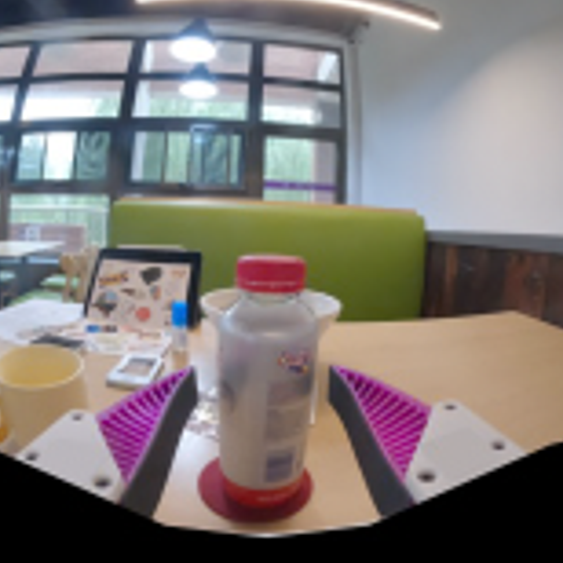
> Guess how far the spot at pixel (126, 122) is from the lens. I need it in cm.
Depth: 259.1cm.
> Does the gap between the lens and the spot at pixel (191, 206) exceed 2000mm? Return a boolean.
false
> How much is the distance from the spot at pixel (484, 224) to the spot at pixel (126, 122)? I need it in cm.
The distance is about 310.3cm.
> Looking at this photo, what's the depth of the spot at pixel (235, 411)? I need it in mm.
164mm.
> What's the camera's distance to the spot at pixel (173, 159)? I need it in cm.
Approximately 280.3cm.
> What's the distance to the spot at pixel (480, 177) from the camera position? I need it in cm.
Around 121.8cm.
